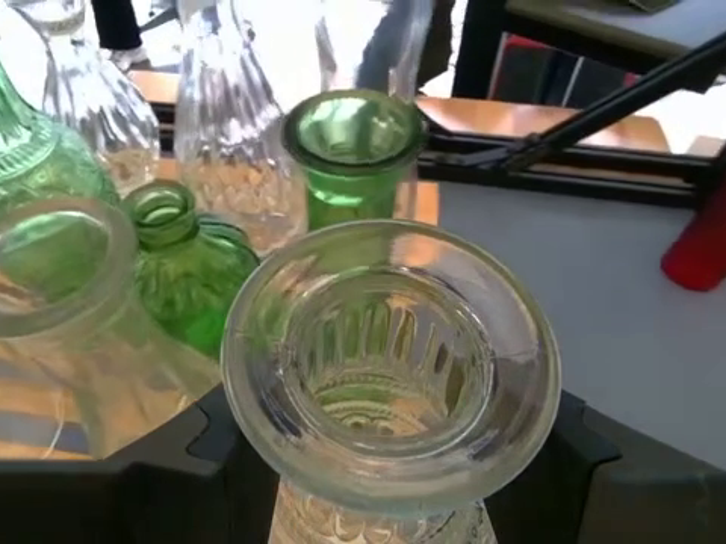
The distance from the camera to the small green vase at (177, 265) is 176 mm.
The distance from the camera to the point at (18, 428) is 195 mm.
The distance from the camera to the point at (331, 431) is 69 mm.
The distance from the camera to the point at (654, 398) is 409 mm.
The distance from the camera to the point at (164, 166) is 295 mm.
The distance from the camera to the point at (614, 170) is 580 mm.
